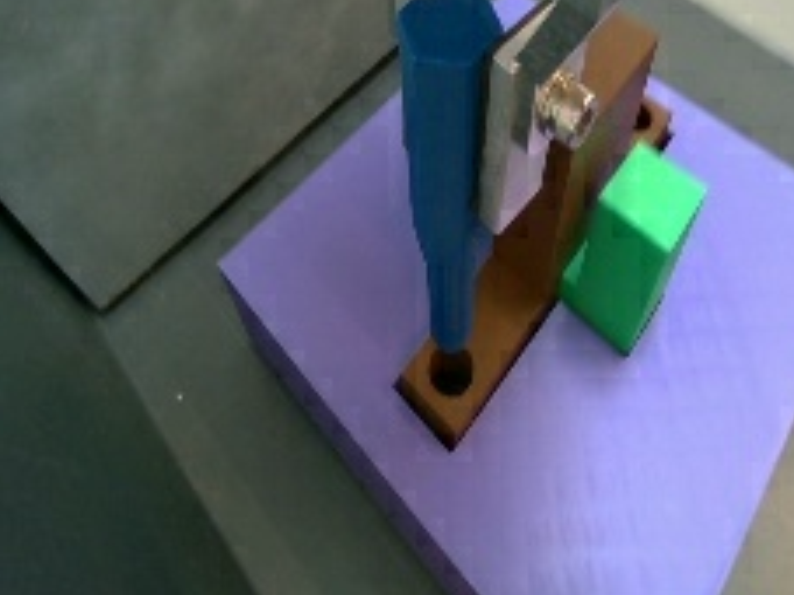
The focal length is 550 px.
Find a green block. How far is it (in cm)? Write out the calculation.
Position in the image: (638, 229)
Edges: (589, 227), (670, 268)
Apparent size = √((670 − 589)² + (268 − 227)²) = 91 px
Physical size ≈ 3.2 cm
Depth = focal length × physical size ÷ apparent size = 550 × 3.2 ÷ 91 = 19.3 cm
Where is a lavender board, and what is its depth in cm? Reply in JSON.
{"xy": [592, 526], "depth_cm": 20.6}
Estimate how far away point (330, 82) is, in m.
0.383
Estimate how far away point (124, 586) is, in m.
0.182
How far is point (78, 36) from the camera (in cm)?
30.5
